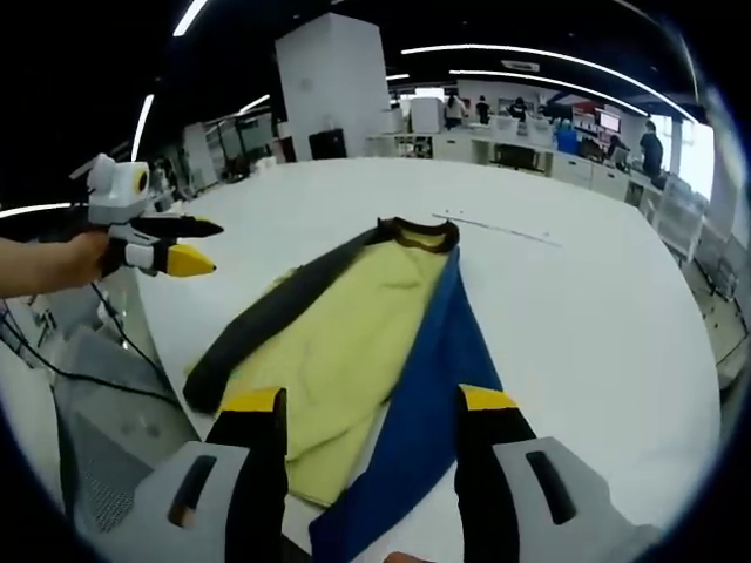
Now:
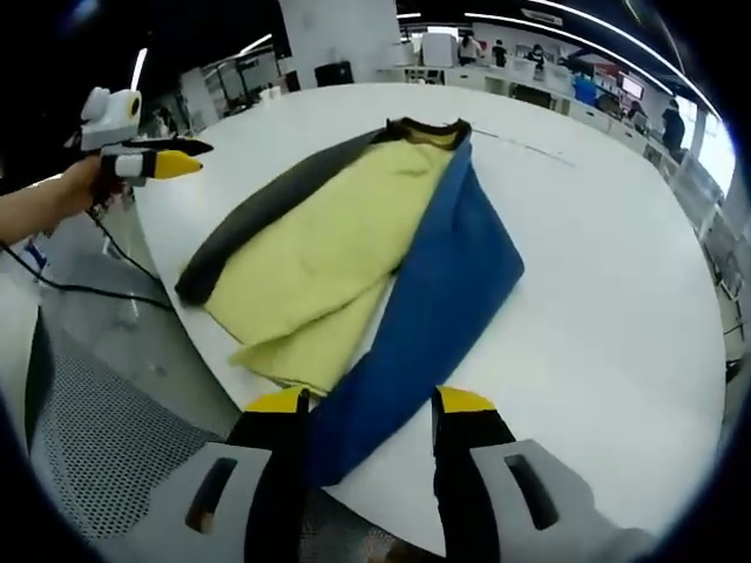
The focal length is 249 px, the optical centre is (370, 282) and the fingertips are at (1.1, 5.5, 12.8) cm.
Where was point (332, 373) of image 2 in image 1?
[334, 491]
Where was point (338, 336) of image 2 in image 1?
[338, 461]
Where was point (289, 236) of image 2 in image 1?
[289, 353]
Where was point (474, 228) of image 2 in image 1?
[459, 351]
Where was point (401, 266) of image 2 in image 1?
[392, 399]
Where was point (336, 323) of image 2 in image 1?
[336, 449]
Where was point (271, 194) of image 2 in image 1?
[271, 306]
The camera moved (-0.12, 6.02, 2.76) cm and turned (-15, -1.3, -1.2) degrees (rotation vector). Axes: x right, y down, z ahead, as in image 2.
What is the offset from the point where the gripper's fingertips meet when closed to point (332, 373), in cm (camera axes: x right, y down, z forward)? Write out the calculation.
Same point in image 1: (334, 491)
Lens distortion: too large to triangulate
Estimated depth: about 15.5 cm
Right of the camera: about -2.5 cm
Down from the camera: about 6.0 cm
Offset = (right, down, depth) - fingertips = (-2.5, 6.0, 15.5) - (1.1, 5.5, 12.8) = (-3.6, 0.5, 2.7) cm
Would the fingertips close on that exact spot? no
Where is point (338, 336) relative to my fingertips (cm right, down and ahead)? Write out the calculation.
Same point in image 1: (338, 461)
Lens distortion: too large to triangulate
Estimated depth: about 17.2 cm
Right of the camera = (x - centre x) * depth / focal length = (338 - 370) * 17.2 / 249 = -2.2 cm
Down from the camera = (y - centre y) * depth / focal length = (336 - 282) * 17.2 / 249 = 3.7 cm
Offset = (right, down, depth) - fingertips = (-2.2, 3.7, 17.2) - (1.1, 5.5, 12.8) = (-3.3, -1.8, 4.4) cm
Would the fingertips close on that exact spot? no
